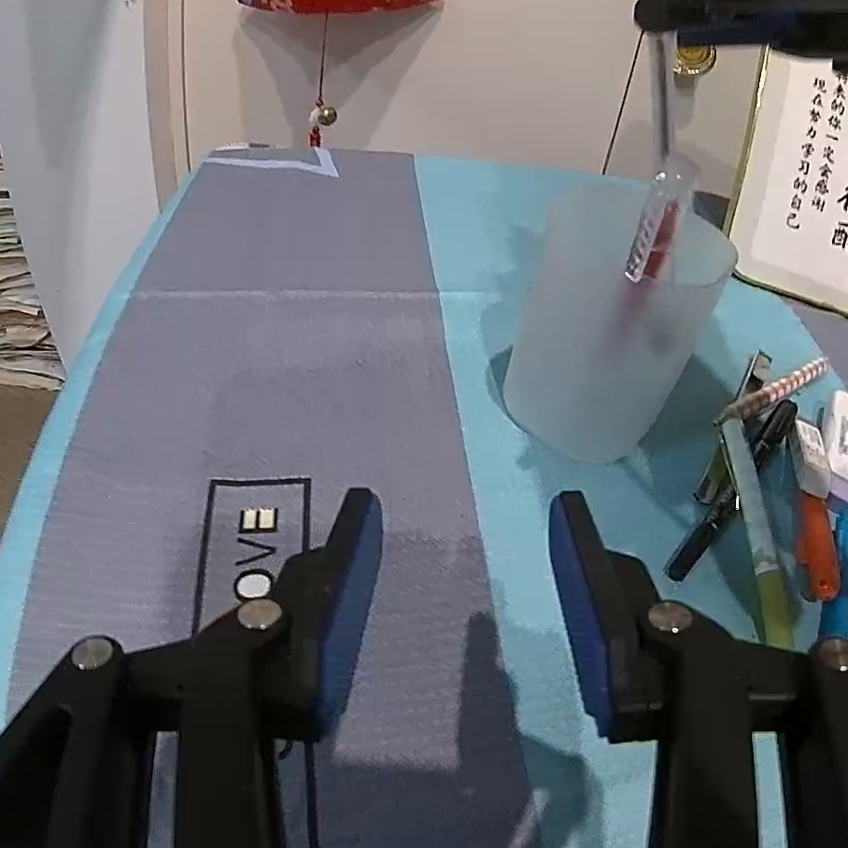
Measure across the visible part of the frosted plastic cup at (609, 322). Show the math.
Physical size ≈ 6.5 cm
Edges: (531, 284), (687, 360)
Size in the image = √((687 − 531)² + (360 − 284)²) = 174 px
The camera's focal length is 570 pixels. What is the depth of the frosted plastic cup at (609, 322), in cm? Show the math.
Depth = focal length × physical size ÷ size in the image = 570 × 6.5 ÷ 174 = 21.3 cm
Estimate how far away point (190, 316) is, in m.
0.261
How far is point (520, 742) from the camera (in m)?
0.147
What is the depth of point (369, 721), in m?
0.145
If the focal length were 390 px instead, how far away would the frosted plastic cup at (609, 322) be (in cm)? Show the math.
Depth = focal length × physical size ÷ size in the image = 390 × 6.5 ÷ 174 = 14.6 cm
